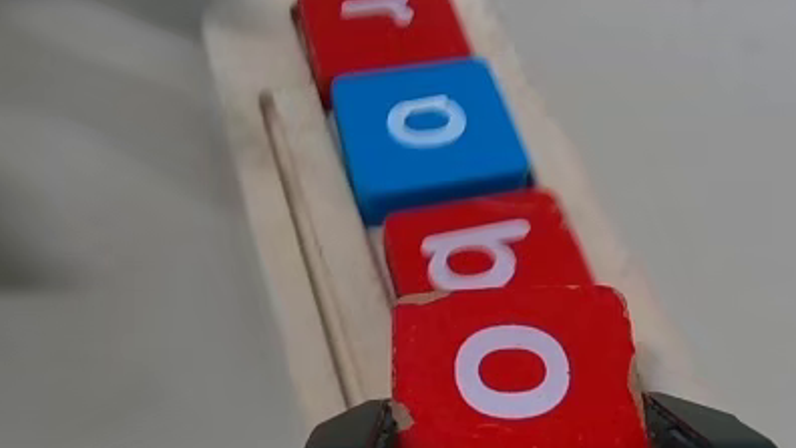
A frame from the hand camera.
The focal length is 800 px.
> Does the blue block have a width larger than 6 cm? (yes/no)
No
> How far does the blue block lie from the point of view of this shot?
Roughly 12.7 cm from the viewpoint.
